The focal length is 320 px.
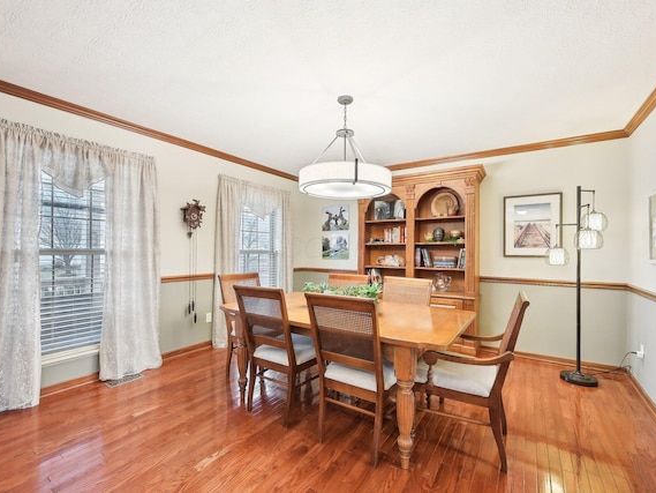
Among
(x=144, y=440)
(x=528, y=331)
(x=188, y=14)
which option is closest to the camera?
(x=188, y=14)

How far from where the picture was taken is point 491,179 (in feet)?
12.4

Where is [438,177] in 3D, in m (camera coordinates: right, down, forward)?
(1.34, -0.83, 3.82)

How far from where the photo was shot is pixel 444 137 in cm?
337

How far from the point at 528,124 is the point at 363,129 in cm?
155

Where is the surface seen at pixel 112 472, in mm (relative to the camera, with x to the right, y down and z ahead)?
(-1182, 1243, 1798)

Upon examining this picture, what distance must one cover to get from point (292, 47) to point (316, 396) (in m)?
2.55

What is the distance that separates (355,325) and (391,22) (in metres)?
1.65

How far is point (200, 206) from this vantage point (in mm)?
3743

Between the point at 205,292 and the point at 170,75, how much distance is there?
2.43 metres

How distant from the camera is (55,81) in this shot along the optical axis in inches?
95.4

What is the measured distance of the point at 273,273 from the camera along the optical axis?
489cm

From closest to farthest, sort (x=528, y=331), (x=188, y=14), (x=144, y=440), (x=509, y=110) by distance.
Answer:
1. (x=188, y=14)
2. (x=144, y=440)
3. (x=509, y=110)
4. (x=528, y=331)

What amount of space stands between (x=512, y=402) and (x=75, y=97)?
4.31 m

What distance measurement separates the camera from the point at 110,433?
2165 mm

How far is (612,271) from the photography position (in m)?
3.17

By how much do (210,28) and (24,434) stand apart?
2798 mm

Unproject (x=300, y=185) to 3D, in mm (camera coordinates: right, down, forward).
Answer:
(-216, -486, 2564)

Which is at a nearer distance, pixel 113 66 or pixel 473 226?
pixel 113 66

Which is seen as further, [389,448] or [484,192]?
[484,192]

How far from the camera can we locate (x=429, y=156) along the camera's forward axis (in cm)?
402

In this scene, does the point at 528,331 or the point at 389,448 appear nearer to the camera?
the point at 389,448

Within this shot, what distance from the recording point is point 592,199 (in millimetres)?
3249
